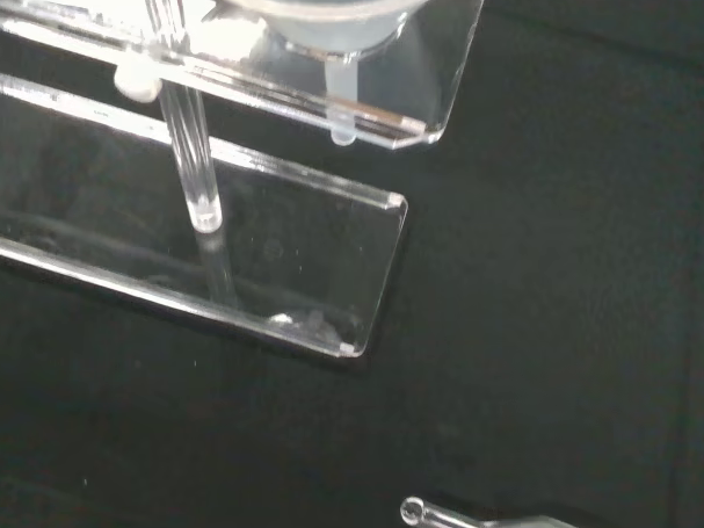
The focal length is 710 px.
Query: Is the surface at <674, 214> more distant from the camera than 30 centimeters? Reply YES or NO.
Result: YES
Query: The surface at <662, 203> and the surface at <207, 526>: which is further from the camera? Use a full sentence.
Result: Measured from the camera, the farther of the surface at <662, 203> and the surface at <207, 526> is the surface at <662, 203>.
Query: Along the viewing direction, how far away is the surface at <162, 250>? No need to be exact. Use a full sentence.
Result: The range from the camera to the surface at <162, 250> is 37 centimeters.
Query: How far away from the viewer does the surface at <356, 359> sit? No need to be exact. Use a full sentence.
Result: In camera coordinates, the surface at <356, 359> has a depth of 36 centimeters.
